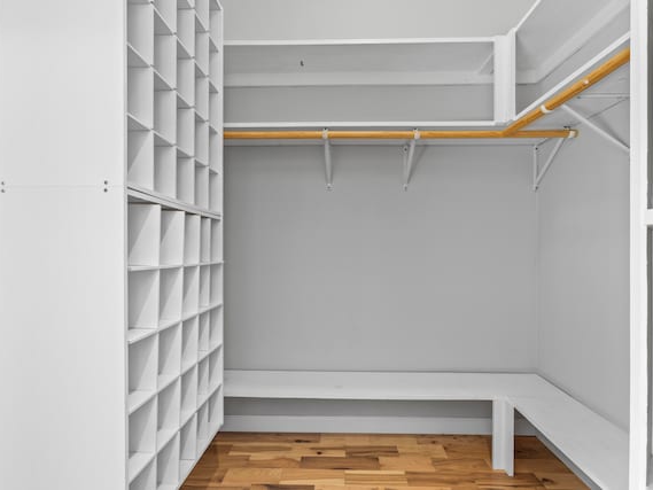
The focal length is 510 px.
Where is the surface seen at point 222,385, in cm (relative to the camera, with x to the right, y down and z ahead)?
(-48, 65, 237)

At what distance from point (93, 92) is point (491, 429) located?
2.54m

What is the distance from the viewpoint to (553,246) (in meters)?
2.63

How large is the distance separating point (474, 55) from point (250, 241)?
60.9 inches

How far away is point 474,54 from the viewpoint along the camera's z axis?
8.38ft

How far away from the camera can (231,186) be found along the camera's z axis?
2917mm

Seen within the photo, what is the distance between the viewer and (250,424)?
2866 millimetres

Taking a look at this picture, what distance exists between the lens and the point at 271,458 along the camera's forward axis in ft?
8.31

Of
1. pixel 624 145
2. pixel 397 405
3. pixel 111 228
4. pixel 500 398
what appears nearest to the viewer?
pixel 111 228

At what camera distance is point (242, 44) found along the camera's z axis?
245cm

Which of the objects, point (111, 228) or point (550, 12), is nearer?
point (111, 228)

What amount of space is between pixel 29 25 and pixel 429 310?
2.26 metres

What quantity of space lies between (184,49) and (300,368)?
1.80 metres

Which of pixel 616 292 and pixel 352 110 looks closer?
pixel 616 292

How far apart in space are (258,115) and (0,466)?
6.94ft

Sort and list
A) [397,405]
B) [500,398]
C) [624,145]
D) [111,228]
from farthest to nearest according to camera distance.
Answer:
[397,405], [500,398], [624,145], [111,228]

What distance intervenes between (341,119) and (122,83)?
1.74 m

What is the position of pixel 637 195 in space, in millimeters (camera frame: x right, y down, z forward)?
(572, -91, 930)

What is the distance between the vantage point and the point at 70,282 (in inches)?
50.1

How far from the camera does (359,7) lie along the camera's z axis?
113 inches

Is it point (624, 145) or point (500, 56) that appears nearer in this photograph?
point (624, 145)

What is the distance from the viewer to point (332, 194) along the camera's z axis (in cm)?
289

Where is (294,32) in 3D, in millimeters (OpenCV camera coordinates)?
(-181, -1200, 2890)
